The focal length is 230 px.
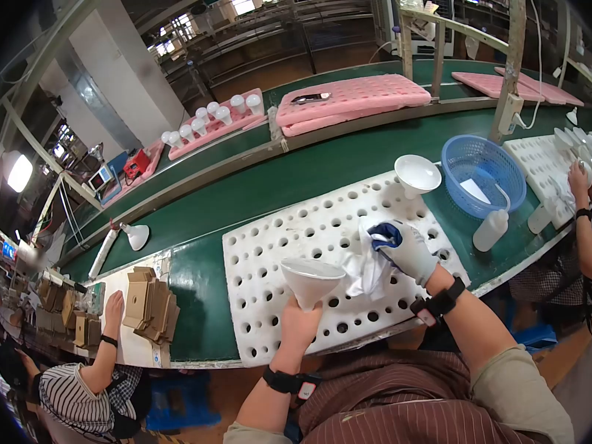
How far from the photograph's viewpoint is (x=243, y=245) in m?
0.593

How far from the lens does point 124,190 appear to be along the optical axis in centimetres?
104.3

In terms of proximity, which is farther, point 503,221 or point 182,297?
point 182,297

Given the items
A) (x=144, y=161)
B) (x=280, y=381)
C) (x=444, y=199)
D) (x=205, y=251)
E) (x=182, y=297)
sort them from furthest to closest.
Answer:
(x=144, y=161)
(x=205, y=251)
(x=182, y=297)
(x=444, y=199)
(x=280, y=381)

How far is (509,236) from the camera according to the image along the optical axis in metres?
0.421

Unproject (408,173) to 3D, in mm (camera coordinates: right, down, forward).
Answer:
(256, -114, 470)

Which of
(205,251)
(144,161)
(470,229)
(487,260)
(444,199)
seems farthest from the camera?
(144,161)

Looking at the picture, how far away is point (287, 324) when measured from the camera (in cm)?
36.6

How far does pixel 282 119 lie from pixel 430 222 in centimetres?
55.5

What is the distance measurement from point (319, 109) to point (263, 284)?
54.6 cm

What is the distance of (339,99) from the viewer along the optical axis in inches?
26.63

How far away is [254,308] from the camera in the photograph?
492 mm

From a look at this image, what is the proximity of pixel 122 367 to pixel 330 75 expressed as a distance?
5.860 feet

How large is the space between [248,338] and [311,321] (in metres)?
0.184

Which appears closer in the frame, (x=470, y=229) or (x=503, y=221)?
(x=503, y=221)

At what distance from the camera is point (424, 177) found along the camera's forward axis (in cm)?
46.1

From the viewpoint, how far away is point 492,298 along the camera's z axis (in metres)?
0.774

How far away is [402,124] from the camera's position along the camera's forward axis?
2.443 ft

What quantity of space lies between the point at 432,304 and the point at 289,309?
250 mm

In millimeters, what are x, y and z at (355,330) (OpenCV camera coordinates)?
(120, 220, 415)

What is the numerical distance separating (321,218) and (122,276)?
2.770 ft

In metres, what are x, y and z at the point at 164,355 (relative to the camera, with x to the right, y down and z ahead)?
(-0.404, 0.397, 0.513)

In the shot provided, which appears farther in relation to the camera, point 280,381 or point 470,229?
point 470,229
